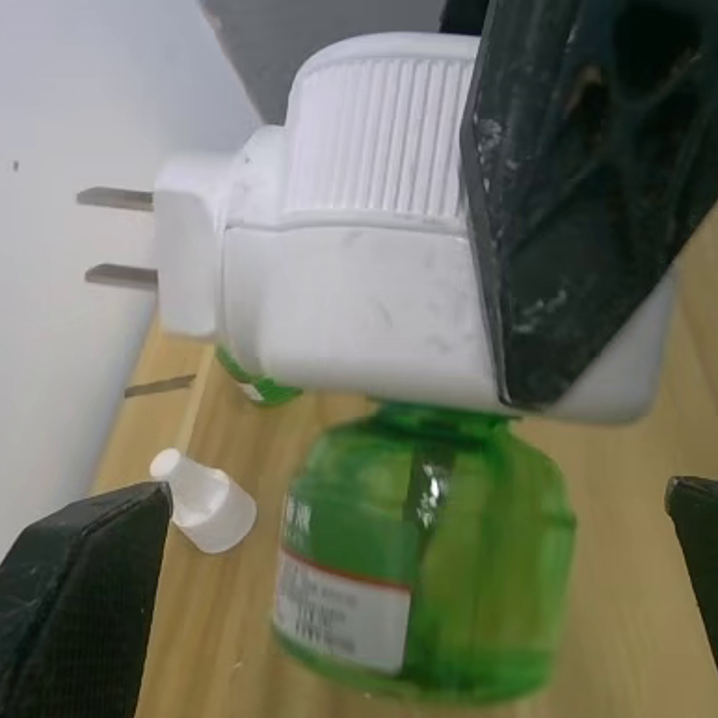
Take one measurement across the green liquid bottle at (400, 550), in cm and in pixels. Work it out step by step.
Real size: about 4.1 cm
Opposite edges: (281, 536), (569, 571)
Size in the image = sqrt((569 - 281)^2 + (571 - 536)^2) = 290 px
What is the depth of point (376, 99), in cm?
8.2
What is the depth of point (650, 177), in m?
0.07
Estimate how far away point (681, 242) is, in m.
0.07
